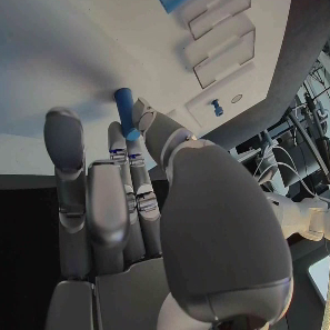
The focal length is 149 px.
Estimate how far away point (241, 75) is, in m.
0.18
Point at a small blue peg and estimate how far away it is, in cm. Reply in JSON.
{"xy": [124, 113], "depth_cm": 12.1}
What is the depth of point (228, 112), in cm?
28.7
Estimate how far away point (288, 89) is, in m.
0.31
